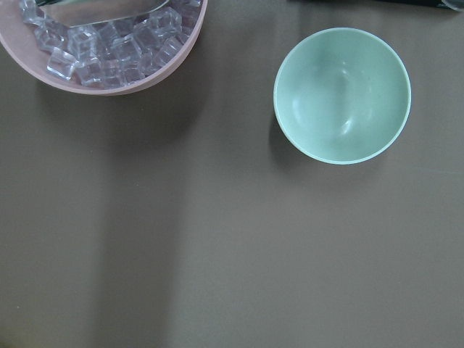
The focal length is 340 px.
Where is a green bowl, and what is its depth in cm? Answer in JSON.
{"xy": [342, 87], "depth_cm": 38.3}
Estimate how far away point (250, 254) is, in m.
0.390
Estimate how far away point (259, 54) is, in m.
0.391
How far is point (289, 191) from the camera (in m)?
0.390
